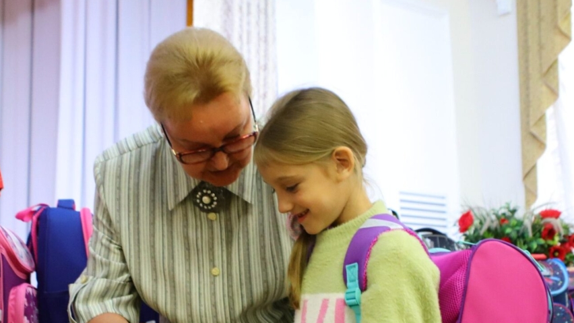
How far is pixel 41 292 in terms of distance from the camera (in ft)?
6.43

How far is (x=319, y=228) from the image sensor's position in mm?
1304

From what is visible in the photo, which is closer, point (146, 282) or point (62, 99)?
point (146, 282)

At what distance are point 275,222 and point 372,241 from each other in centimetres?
24

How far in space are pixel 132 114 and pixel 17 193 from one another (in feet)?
3.36

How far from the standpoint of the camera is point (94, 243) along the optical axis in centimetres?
143

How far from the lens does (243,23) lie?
4831mm

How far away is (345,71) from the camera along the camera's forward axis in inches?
207

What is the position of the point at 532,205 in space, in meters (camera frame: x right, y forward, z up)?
(1.63, 6.09, -0.30)

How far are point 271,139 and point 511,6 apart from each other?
5.42m

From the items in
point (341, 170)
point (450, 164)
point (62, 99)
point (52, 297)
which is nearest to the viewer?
point (341, 170)

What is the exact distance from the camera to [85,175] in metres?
4.91

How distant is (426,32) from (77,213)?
4.40 meters

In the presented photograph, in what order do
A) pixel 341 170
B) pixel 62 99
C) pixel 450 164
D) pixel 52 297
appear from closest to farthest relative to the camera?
pixel 341 170, pixel 52 297, pixel 62 99, pixel 450 164

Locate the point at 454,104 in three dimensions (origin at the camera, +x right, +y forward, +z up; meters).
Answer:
(1.14, 6.24, 0.39)

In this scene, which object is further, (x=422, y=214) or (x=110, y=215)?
(x=422, y=214)

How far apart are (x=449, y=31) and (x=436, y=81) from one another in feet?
1.40

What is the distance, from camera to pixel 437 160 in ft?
19.6

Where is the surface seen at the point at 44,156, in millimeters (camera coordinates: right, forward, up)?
(-1480, 5351, 30)

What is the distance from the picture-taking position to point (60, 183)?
16.0 feet

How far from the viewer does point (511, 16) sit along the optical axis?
6.38 m

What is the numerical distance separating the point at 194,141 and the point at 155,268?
0.23 meters

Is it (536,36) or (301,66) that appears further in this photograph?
(536,36)
